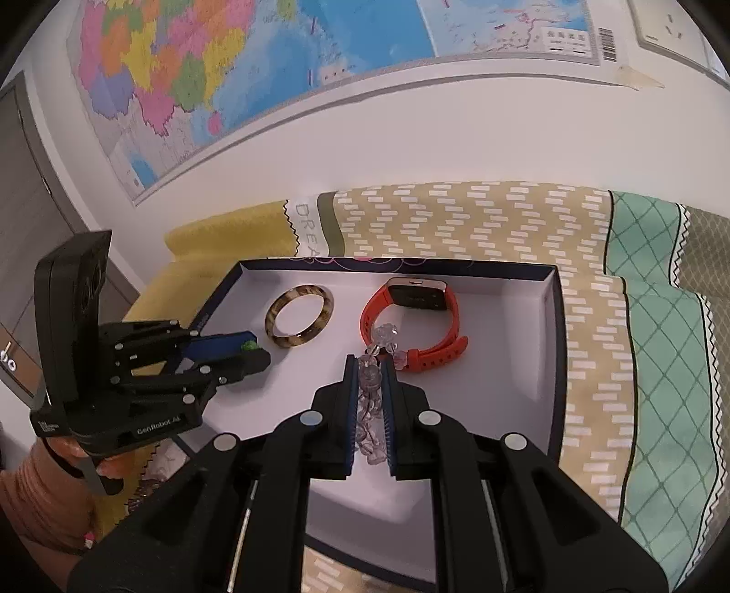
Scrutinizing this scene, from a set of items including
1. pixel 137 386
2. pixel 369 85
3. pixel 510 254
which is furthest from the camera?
pixel 510 254

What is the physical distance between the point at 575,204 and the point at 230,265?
41.1 cm

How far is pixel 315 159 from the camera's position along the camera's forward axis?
10.90 inches

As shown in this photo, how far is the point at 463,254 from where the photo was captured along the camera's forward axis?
0.255 m

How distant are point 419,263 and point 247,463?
0.164 metres

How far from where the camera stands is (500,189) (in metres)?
0.207

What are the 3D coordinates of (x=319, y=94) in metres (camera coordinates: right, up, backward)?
(-0.046, 0.189, -0.215)

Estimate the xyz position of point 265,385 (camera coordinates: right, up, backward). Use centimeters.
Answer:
(-7.8, -7.0, -19.6)

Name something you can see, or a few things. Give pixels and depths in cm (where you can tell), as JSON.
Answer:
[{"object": "clear crystal-bead bracelet", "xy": [372, 392]}, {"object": "orange watch", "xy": [411, 319], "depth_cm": 19.5}]

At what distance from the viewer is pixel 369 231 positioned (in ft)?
0.946

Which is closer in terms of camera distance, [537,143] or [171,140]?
[537,143]

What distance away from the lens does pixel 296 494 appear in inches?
1.96

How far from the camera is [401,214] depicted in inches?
10.22

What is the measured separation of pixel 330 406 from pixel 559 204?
8.91 inches

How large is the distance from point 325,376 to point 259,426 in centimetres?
6.3

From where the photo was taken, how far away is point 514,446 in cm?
6.2

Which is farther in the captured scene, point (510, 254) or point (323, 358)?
point (510, 254)

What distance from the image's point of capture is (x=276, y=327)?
23.3cm
